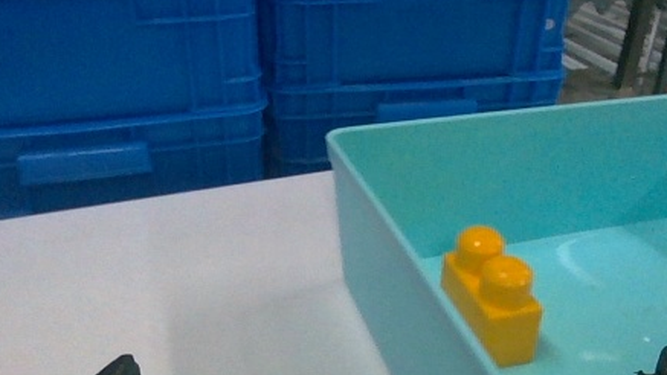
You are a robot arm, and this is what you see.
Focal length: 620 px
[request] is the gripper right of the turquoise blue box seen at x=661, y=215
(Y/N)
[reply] N
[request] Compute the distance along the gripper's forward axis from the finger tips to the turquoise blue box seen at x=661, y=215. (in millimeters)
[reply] 320 millimeters
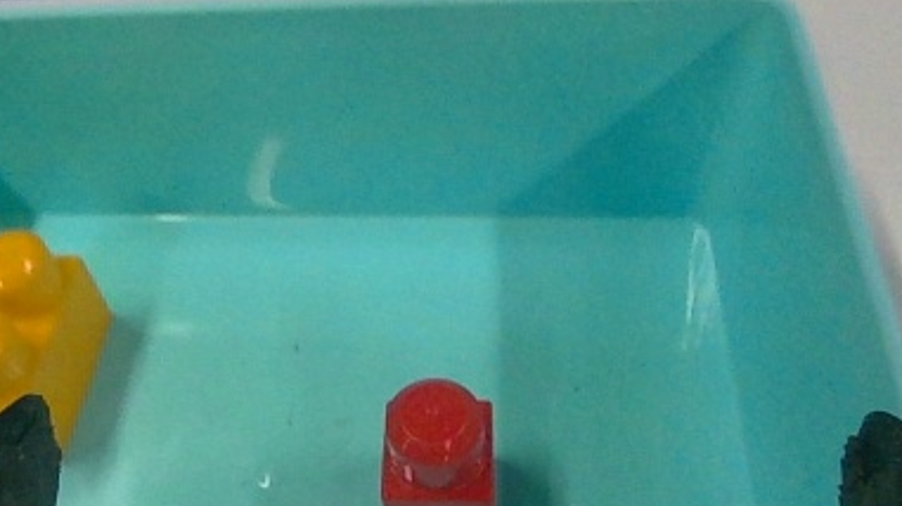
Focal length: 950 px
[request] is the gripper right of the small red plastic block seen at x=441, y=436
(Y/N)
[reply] N
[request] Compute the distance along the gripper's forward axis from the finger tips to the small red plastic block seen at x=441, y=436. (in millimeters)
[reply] 107 millimeters
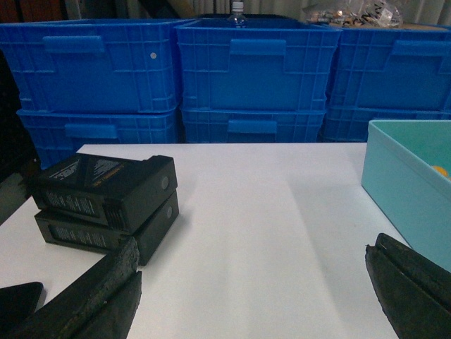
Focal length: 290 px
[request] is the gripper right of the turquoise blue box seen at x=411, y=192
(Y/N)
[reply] N
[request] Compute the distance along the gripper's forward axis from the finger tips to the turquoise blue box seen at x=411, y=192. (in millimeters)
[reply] 186 millimeters
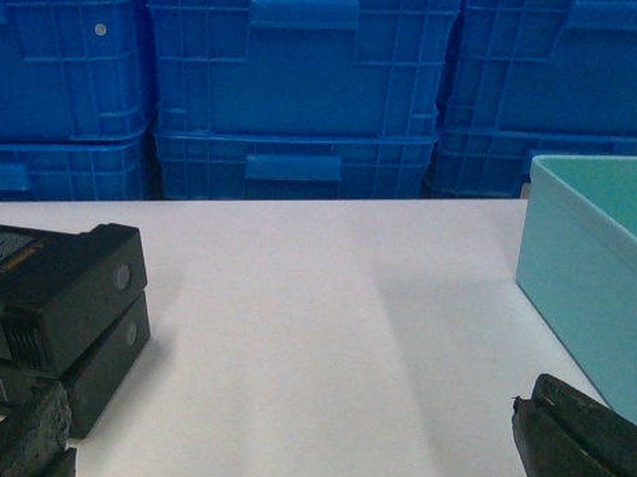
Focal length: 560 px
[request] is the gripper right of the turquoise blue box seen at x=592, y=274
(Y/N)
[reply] N
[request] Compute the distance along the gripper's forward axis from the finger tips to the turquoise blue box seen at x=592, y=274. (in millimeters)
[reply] 202 millimeters
